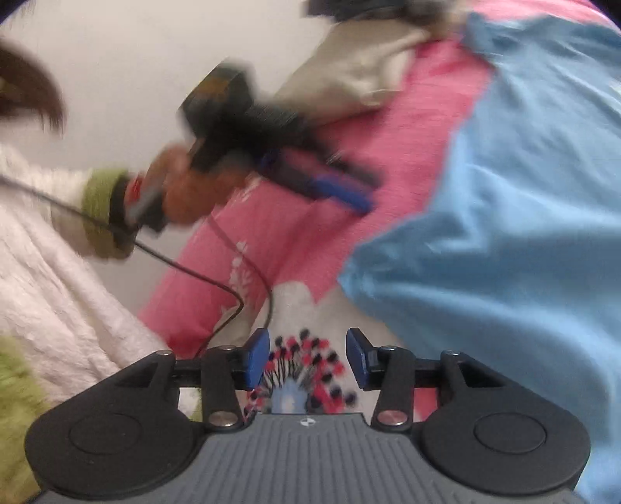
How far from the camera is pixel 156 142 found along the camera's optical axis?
89.9cm

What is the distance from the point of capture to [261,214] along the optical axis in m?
0.372

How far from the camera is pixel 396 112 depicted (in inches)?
11.64

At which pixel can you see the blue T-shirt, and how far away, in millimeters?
(505,252), 159 millimeters

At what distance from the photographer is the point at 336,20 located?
0.401 m

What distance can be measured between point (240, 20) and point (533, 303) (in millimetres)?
1261

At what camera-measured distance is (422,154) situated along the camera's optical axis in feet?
0.803

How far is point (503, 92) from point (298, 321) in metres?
0.309

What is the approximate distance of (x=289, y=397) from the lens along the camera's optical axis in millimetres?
202

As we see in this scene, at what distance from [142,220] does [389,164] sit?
0.263 m

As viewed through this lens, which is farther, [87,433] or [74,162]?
[74,162]

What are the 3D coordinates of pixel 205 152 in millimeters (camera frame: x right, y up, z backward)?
(-91, 99, -230)

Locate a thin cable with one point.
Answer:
[217,285]

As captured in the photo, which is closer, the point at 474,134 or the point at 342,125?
the point at 474,134

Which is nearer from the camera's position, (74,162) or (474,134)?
(474,134)

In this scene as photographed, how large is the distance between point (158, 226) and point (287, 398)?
22.1 cm

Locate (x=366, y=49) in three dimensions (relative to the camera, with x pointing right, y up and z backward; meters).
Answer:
(0.079, 0.299, -0.314)

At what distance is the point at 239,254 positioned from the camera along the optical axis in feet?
1.219

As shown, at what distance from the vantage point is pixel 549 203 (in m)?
0.147
